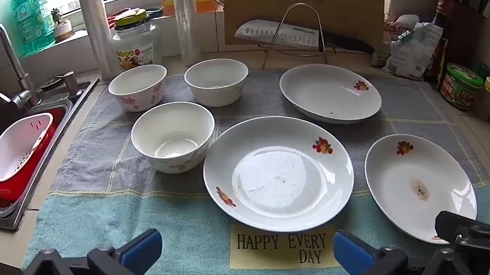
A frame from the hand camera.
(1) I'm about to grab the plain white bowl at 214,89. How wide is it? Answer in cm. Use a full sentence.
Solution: In reality, the plain white bowl at 214,89 is 9.5 cm wide.
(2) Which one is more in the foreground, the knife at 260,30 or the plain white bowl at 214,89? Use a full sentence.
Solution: Depth-wise, of the knife at 260,30 and the plain white bowl at 214,89, the nearer is the plain white bowl.
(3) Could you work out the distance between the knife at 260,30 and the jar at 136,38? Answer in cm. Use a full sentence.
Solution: In the real scene, the knife at 260,30 and the jar at 136,38 are separated by 25.9 cm, point to point.
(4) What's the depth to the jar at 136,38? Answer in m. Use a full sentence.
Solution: The estimated depth of the jar at 136,38 from the camera is 0.466 m.
